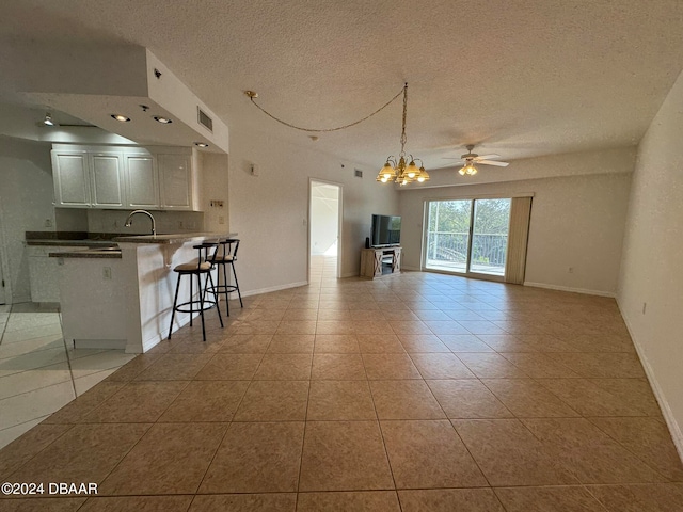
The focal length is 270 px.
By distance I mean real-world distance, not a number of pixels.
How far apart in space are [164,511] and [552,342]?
3.51m

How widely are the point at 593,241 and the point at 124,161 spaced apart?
8.04 m

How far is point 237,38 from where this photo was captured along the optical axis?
211 cm

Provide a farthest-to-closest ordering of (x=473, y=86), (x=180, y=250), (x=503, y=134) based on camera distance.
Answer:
(x=503, y=134)
(x=180, y=250)
(x=473, y=86)

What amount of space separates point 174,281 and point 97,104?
1.83 meters

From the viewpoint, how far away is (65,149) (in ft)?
12.4

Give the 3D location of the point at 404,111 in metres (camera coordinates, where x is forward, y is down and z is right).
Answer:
(3.05, -1.63, 0.72)

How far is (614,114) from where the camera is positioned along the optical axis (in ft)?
10.8

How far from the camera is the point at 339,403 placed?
1.88m

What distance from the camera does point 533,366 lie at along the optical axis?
7.93 feet

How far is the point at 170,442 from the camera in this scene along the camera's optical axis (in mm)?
1524

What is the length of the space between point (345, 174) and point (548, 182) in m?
4.21

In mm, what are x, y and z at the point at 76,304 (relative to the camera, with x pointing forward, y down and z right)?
(2533, 455, -2486)

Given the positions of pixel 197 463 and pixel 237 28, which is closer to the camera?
pixel 197 463

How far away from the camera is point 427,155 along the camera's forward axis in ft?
18.0

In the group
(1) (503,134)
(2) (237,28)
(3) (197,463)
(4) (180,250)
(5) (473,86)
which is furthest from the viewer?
(1) (503,134)

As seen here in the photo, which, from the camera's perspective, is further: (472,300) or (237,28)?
(472,300)

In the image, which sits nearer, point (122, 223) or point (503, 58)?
point (503, 58)

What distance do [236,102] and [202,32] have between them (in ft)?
4.10

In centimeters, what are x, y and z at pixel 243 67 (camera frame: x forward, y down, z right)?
(250, -174, -90)

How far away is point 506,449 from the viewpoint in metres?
1.51

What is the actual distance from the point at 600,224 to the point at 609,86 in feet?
11.2

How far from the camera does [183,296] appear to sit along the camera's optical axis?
3373mm
